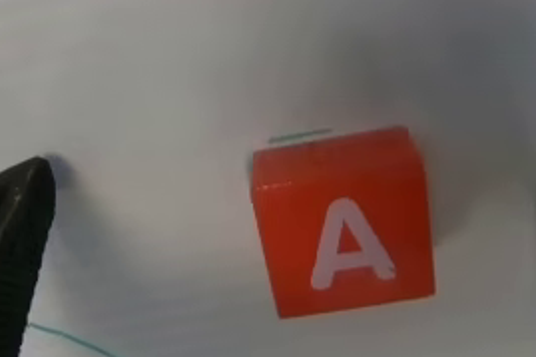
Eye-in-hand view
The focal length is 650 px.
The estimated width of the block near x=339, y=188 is 3 cm.
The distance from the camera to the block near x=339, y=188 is 11 cm.
